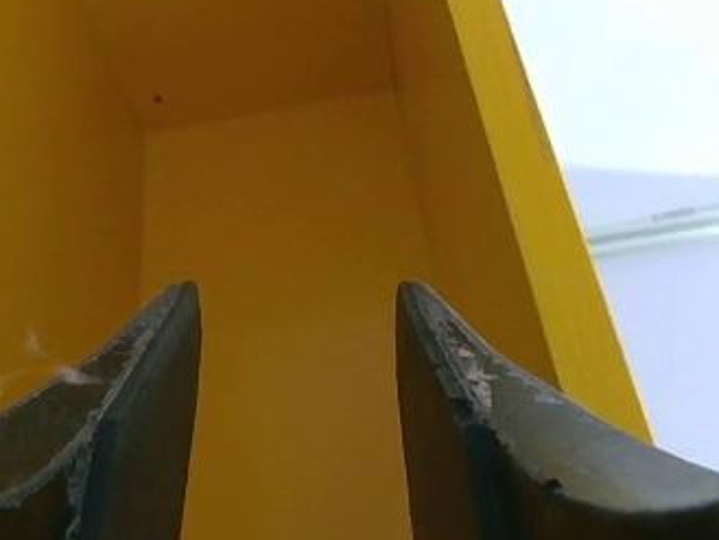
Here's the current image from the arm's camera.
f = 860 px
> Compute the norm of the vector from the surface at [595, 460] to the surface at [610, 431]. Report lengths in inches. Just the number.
0.4
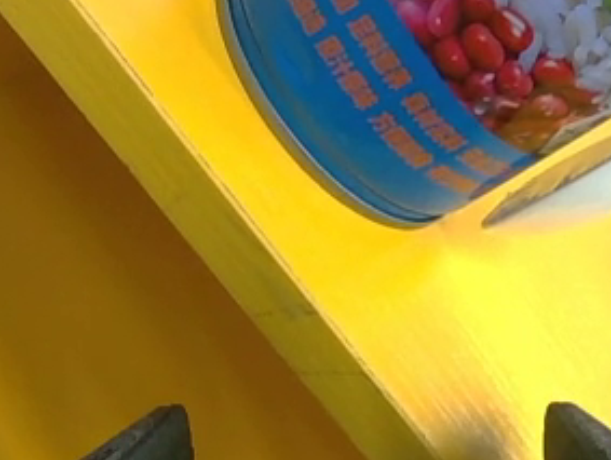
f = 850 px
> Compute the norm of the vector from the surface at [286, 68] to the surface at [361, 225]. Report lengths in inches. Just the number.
1.2
